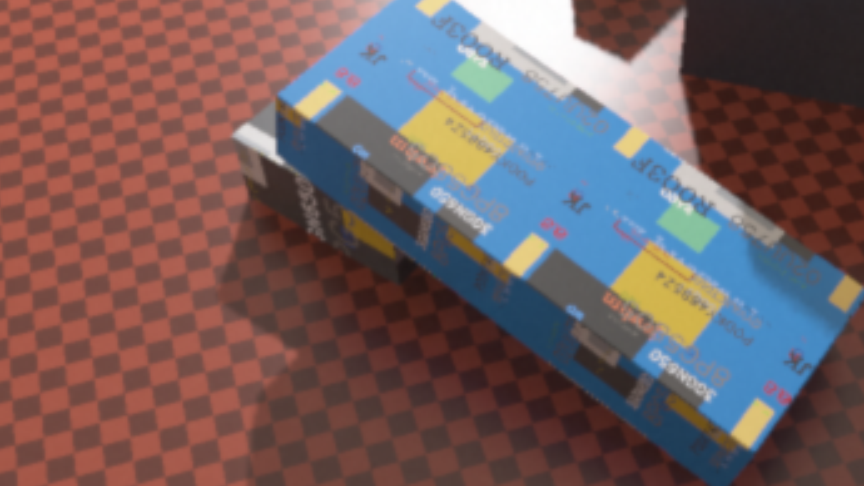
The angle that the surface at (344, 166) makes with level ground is 90°.
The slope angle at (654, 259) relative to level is 13°.
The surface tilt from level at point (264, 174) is 90°.
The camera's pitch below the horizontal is 50°.
